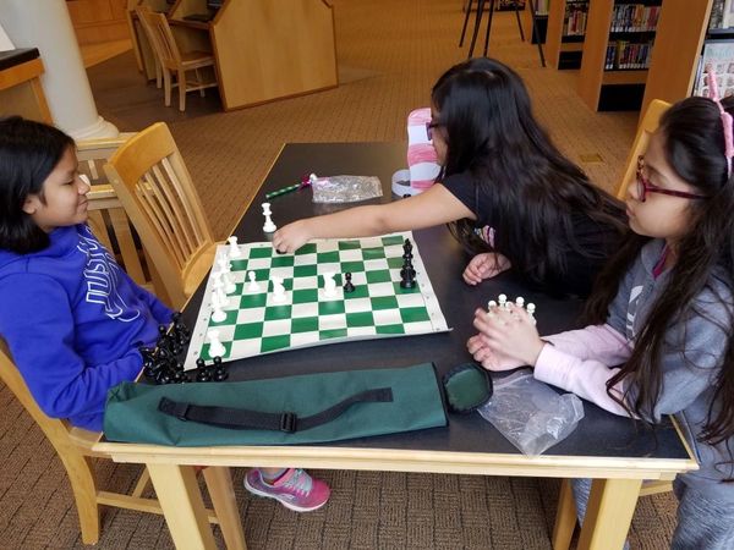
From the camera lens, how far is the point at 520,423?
802 mm

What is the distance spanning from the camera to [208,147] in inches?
170

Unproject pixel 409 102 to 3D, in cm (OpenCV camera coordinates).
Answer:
(37, -152, 498)

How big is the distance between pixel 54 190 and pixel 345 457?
84cm

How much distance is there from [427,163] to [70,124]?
8.01ft

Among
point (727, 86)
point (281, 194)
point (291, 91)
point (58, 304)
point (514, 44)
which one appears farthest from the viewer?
point (514, 44)

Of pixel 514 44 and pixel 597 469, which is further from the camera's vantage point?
pixel 514 44

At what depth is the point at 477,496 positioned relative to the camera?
5.12ft

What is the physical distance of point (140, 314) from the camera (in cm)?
135

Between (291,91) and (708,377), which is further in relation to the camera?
(291,91)

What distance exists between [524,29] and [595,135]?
13.0 feet

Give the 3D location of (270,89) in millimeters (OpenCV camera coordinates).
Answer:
(-879, -1697, 5191)

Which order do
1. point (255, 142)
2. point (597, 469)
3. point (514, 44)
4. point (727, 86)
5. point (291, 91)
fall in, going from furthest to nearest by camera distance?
point (514, 44)
point (291, 91)
point (255, 142)
point (727, 86)
point (597, 469)

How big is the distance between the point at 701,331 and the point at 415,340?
441 mm

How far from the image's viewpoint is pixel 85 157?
228 centimetres

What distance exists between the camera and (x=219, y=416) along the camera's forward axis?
2.64ft

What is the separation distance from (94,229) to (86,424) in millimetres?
943

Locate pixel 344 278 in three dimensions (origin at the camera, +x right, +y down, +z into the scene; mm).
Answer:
(-47, 6, 1187)

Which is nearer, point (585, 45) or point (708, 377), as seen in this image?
point (708, 377)

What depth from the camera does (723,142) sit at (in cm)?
77

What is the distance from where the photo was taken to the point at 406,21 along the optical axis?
344 inches

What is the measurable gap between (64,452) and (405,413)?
0.94 m

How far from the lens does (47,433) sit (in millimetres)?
1260
